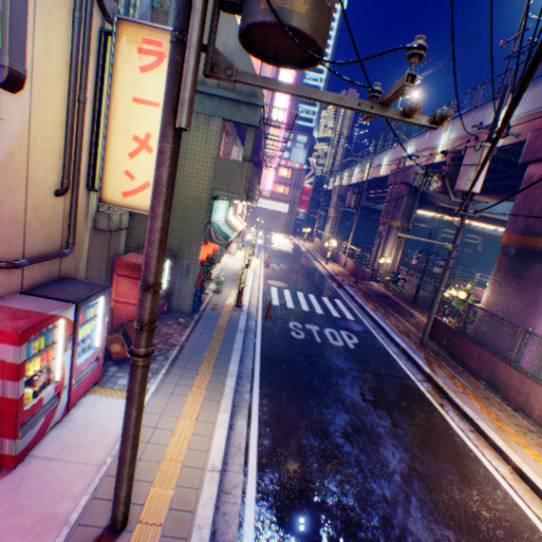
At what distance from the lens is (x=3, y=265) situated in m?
4.39

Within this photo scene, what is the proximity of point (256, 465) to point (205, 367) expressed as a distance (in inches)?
111

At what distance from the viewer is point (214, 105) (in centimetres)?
935

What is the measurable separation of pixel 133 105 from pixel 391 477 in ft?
28.0

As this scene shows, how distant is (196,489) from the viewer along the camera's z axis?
14.7 ft

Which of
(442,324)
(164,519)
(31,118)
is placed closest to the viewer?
(164,519)

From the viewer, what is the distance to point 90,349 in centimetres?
596

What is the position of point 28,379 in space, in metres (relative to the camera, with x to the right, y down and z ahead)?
(-3.51, 1.57, 4.43)

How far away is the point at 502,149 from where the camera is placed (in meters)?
15.7

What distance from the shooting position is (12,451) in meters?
4.15

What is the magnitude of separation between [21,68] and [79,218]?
108 inches

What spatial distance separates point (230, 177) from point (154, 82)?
430cm

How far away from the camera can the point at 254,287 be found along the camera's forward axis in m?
16.6

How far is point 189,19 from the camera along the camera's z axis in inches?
103

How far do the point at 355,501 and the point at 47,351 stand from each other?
548 cm

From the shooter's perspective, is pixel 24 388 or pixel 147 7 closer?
pixel 24 388

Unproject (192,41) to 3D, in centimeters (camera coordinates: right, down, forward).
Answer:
(-66, -193, 255)

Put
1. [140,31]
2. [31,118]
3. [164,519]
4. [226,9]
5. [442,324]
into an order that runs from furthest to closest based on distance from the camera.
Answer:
[442,324]
[140,31]
[31,118]
[164,519]
[226,9]

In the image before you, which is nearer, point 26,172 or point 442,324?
point 26,172

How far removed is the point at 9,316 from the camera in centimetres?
409

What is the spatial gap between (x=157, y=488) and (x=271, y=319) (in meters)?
8.29

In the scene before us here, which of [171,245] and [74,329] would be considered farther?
[171,245]

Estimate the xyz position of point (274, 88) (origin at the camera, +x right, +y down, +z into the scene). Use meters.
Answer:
(0.04, -1.68, 2.80)
